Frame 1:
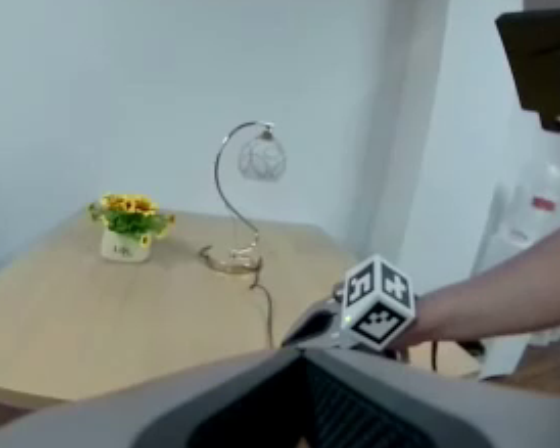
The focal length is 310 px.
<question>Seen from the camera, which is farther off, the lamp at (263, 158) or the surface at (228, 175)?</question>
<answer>Farther: the surface at (228, 175)</answer>
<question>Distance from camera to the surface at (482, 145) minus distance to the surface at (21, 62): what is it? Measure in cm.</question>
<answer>The gap is 38.7 cm.</answer>
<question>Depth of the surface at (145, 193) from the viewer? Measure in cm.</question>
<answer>Its depth is about 107.4 cm.</answer>
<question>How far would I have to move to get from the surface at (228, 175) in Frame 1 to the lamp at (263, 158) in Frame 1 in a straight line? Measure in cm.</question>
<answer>Estimated: 37.0 cm.</answer>
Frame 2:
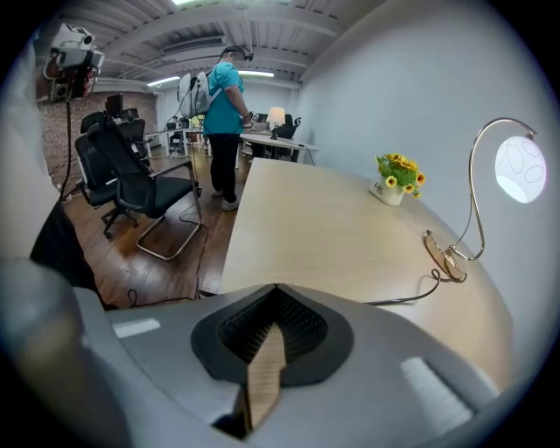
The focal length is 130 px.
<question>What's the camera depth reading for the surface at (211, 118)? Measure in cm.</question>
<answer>Looks like 84.4 cm.</answer>
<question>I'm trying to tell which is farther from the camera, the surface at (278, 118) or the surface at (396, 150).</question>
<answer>I'd go with the surface at (278, 118).</answer>
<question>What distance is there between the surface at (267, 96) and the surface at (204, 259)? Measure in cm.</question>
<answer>I'd say 436.8 cm.</answer>
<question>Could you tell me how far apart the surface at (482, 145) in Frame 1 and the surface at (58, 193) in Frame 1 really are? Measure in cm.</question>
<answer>That's roughly 174.7 cm.</answer>
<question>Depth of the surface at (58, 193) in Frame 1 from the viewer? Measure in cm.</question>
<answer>Close to 98.5 cm.</answer>
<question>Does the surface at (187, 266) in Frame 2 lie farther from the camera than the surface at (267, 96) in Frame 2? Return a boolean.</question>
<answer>False</answer>
